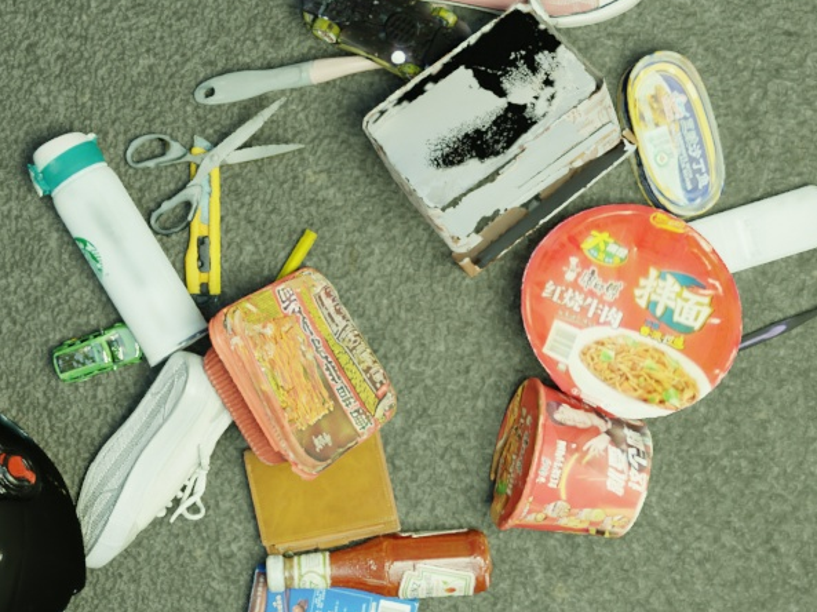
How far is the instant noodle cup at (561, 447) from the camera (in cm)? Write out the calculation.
Opposite edges: (492, 456), (652, 456)
Real size across the view ~ 14.1 cm
Size in the image = 652 - 492 = 160 px
Focal length ~ 1260 px
Depth = focal length * real size / size in the image = 1260 * 14.1 / 160 = 111.0 cm
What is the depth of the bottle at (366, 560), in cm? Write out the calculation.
Opposite edges: (265, 575), (491, 560)
Real size across the view ~ 21.0 cm
Size in the image = sqrt((491 - 265)**2 + (575 - 560)**2) = 226 px
Depth = focal length * real size / size in the image = 1260 * 21.0 / 226 = 117.1 cm
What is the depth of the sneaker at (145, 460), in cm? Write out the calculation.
Opposite edges: (216, 393), (86, 566)
Real size across the view ~ 20.3 cm
Size in the image = sqrt((216 - 86)**2 + (566 - 393)**2) = 216 px
Depth = focal length * real size / size in the image = 1260 * 20.3 / 216 = 118.4 cm
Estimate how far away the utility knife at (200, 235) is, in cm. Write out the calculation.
Opposite edges: (204, 138), (204, 310)
Real size across the view ~ 16.2 cm
Size in the image = 310 - 138 = 172 px
Depth = focal length * real size / size in the image = 1260 * 16.2 / 172 = 118.7 cm
